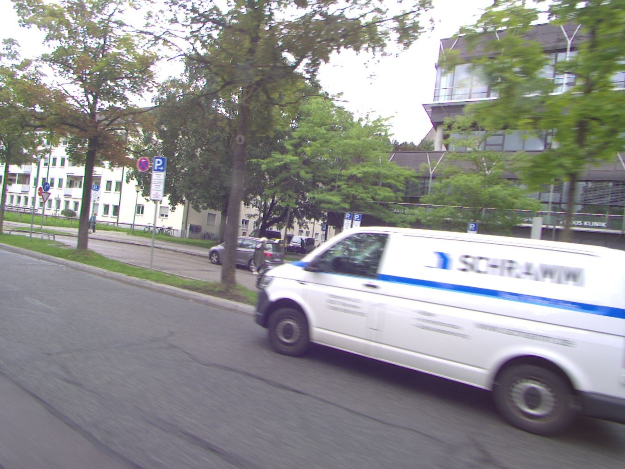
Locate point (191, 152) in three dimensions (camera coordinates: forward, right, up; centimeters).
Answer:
(2591, -823, 533)

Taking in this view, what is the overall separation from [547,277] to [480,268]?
0.64 meters

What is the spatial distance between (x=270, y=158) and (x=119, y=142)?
14.1m

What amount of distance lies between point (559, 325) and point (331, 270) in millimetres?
2561

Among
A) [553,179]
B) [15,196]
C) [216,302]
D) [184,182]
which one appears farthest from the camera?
[15,196]

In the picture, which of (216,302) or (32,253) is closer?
(216,302)

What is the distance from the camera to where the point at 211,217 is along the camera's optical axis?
45557 millimetres

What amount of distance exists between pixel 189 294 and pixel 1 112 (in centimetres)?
1068

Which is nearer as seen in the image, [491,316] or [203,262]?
[491,316]

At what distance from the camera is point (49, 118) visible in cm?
1266

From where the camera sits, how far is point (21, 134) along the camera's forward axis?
16.4m

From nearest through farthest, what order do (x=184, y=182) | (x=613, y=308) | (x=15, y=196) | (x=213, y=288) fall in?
(x=613, y=308) < (x=213, y=288) < (x=184, y=182) < (x=15, y=196)

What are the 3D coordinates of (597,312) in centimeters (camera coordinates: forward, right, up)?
(386, 277, -73)

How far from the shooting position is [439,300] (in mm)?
4478

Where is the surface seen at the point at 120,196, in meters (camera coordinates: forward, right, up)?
(46.80, -23.82, 4.47)

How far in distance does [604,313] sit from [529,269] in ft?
2.43

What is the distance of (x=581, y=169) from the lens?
5.87 metres

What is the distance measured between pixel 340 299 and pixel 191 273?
33.6 feet

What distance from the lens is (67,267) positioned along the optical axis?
37.3 ft

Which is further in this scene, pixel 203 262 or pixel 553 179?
pixel 203 262

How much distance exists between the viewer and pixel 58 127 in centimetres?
1342

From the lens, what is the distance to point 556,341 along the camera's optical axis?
3911 millimetres

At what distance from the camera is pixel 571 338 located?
3871 mm
